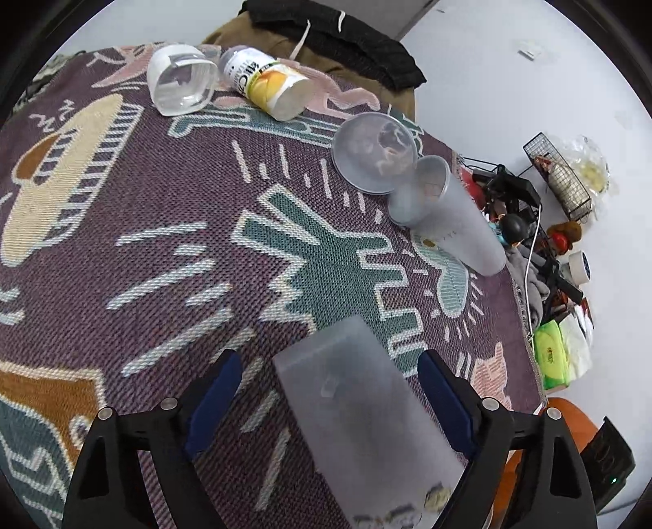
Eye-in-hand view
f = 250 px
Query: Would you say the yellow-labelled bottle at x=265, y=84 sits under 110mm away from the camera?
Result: Nope
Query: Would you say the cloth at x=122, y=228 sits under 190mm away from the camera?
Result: Yep
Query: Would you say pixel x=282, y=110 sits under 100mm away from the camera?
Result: Nope
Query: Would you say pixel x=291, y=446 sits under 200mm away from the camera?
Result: Yep
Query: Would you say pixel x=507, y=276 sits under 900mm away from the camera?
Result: Yep
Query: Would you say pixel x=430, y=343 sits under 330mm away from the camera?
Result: Yep
